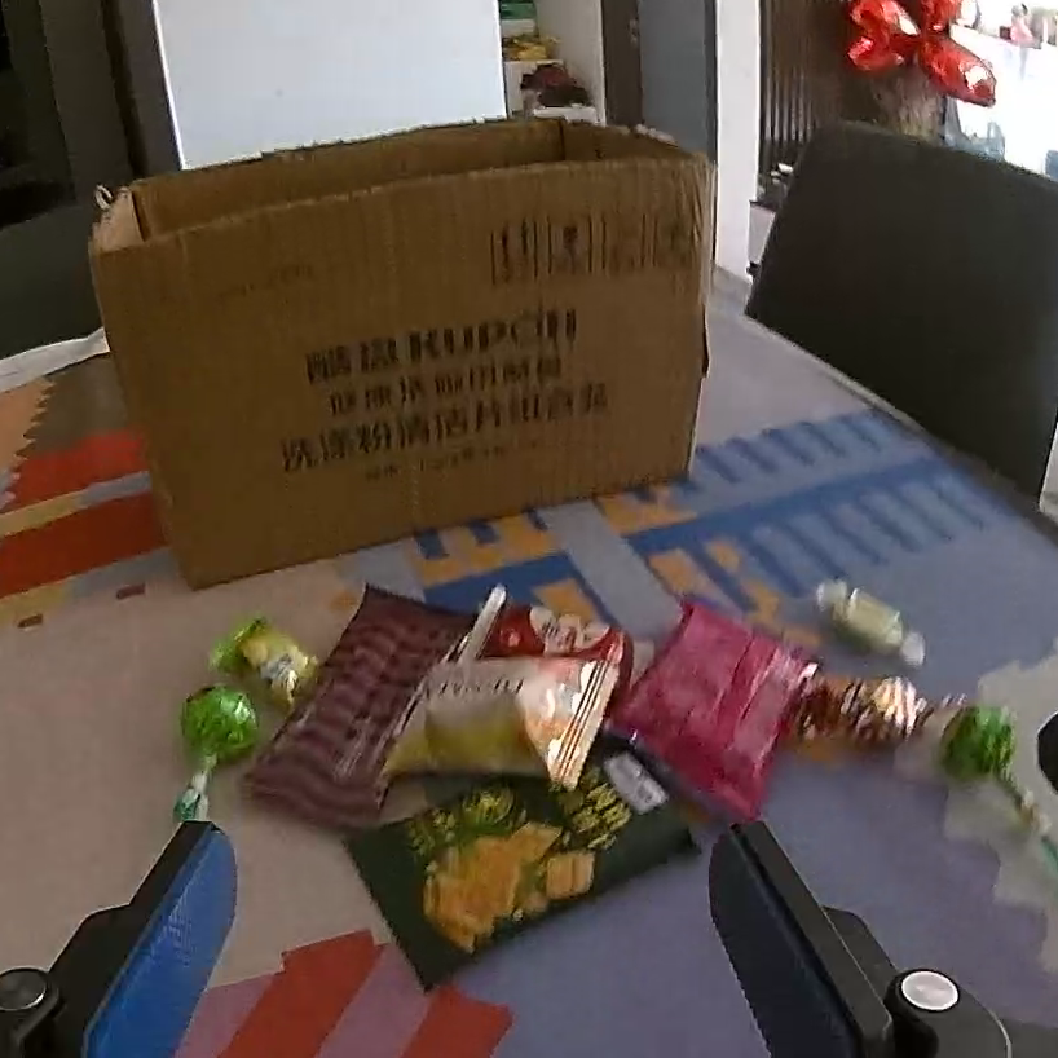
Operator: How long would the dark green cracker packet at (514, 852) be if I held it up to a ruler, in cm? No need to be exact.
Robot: Somewhere around 8 cm.
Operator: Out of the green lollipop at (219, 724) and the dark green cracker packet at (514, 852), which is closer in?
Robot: The dark green cracker packet is closer.
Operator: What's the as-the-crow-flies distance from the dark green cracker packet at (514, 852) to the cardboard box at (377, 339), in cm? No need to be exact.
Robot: 18 cm
